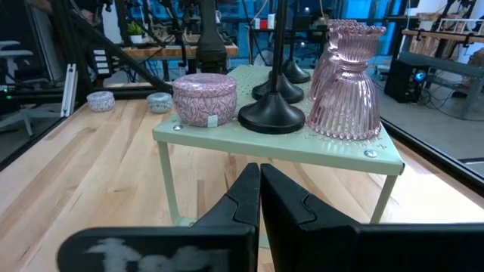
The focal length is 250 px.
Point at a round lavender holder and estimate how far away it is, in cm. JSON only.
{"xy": [204, 91], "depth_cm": 21.6}
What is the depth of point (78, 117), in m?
0.602
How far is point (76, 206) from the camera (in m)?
0.331
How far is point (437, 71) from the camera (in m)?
2.985
